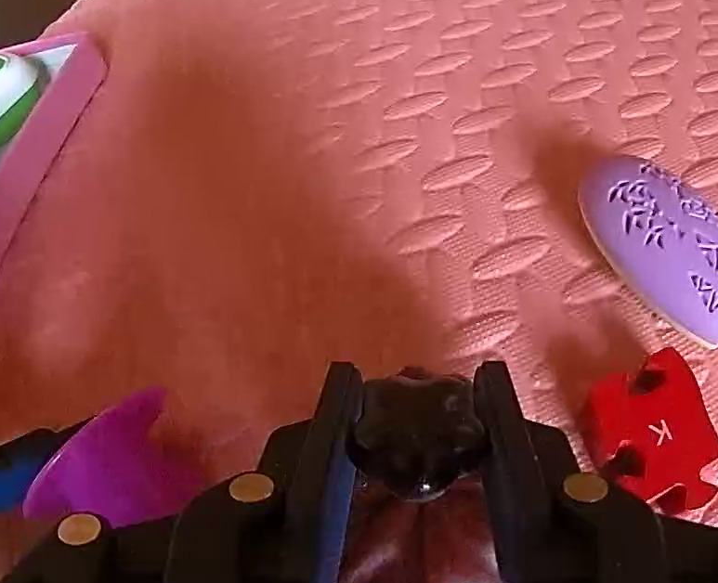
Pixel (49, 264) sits 0.228m from the camera.
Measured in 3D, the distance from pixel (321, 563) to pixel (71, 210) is 0.225m.
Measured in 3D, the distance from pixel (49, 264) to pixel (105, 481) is 0.133m.
